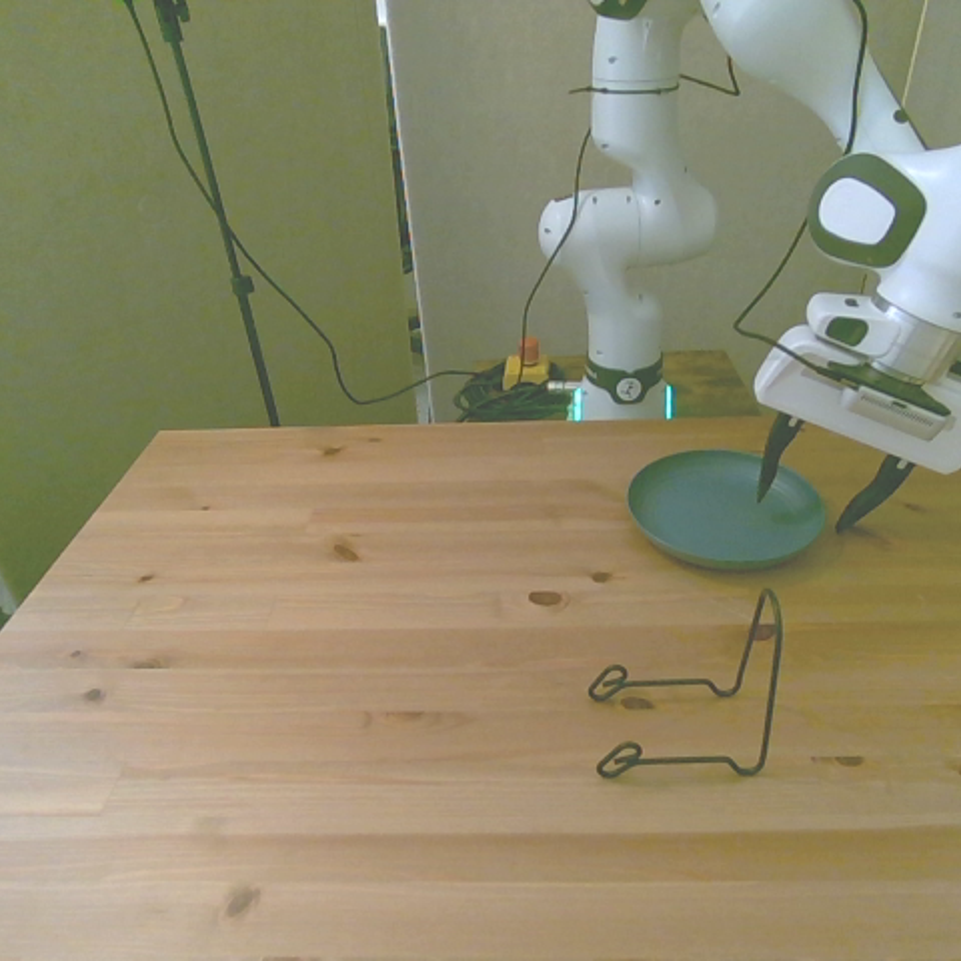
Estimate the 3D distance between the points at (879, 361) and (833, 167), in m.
0.171
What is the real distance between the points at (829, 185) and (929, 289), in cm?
12.4
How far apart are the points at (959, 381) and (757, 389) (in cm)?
16.8
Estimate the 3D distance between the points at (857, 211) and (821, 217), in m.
0.034
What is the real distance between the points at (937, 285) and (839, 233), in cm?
9.0
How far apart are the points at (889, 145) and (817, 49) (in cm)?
11.2
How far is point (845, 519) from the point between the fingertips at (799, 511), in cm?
4.3
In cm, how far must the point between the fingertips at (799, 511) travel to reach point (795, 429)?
9.5
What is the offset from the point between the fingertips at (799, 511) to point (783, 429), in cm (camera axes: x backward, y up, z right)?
4.7, 7.9, -3.2
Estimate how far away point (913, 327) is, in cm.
63.0
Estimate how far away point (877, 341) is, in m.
0.646
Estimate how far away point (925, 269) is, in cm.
61.8
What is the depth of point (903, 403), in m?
0.686
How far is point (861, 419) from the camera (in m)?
0.699
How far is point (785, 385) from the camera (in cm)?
70.2
